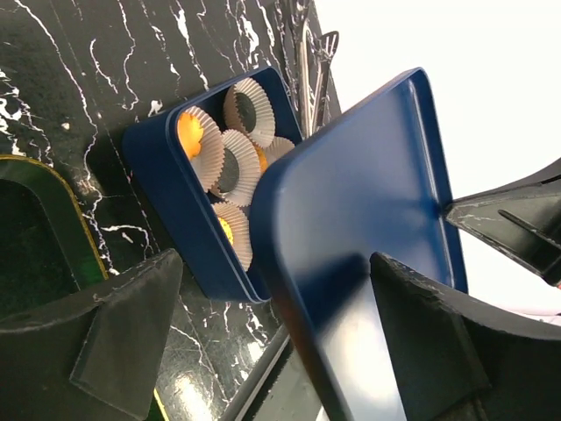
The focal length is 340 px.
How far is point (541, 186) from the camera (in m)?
0.233
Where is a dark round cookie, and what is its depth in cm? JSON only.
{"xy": [246, 110], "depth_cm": 38.5}
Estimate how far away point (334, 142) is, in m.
0.138
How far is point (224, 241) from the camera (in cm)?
27.3
